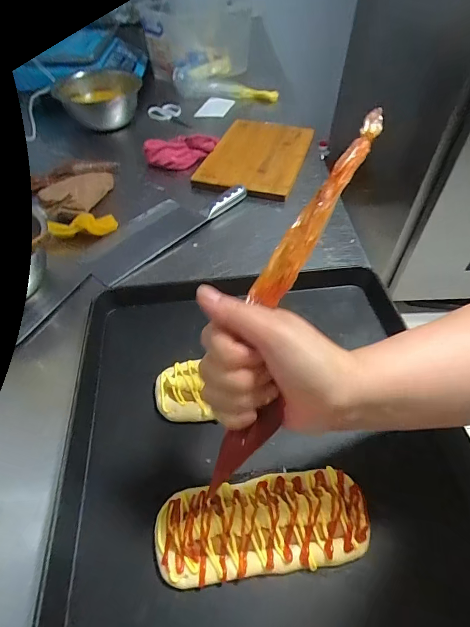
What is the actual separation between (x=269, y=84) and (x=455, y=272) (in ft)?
3.240

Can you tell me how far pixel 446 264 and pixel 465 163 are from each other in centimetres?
45.1

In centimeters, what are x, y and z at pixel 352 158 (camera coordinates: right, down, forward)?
(8.5, -11.2, 26.7)

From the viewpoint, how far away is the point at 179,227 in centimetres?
62.8

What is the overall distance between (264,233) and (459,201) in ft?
2.830

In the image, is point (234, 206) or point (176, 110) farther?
point (176, 110)

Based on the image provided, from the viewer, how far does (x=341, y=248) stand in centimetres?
61.0

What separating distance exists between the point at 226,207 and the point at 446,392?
49.8cm

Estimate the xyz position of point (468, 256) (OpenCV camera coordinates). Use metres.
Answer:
(0.875, -0.215, 1.387)

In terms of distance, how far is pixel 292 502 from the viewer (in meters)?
0.338

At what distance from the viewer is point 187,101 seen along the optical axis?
1.047 metres

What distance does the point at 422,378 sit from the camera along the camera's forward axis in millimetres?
254

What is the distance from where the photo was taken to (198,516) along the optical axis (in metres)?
0.330

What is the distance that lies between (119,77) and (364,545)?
1.068 metres

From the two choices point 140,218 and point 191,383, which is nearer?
point 191,383

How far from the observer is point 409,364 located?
25.8cm

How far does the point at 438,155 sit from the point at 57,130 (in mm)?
968

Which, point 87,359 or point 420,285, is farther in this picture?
point 420,285

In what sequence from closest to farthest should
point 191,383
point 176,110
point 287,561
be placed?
point 287,561 → point 191,383 → point 176,110

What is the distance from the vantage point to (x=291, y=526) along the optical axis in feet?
1.072

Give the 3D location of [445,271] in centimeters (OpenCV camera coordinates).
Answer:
(80.9, -16.2, 142.1)

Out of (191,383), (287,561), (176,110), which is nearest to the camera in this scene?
(287,561)

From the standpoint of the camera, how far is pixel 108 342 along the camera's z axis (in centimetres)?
52.4
